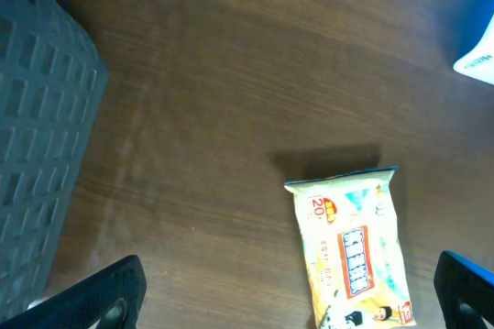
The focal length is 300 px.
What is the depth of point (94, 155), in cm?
35.8
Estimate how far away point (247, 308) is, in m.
0.381
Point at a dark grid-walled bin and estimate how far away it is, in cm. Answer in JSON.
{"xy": [51, 67], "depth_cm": 23.9}
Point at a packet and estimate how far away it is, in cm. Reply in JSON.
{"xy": [345, 211], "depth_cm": 34.8}
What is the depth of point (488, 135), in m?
0.401
